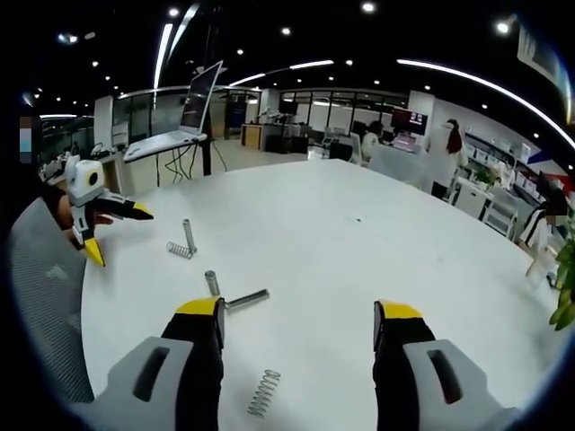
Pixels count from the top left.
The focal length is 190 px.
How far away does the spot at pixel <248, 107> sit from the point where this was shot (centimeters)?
About 550.4 cm.
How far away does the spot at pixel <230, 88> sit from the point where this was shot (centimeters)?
About 493.9 cm.
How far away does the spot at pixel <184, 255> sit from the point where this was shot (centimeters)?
About 26.7 cm.
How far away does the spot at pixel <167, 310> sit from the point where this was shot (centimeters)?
About 17.8 cm.
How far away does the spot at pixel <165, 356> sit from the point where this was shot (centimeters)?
About 6.3 cm.
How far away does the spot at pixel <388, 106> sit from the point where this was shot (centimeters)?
About 464.8 cm.
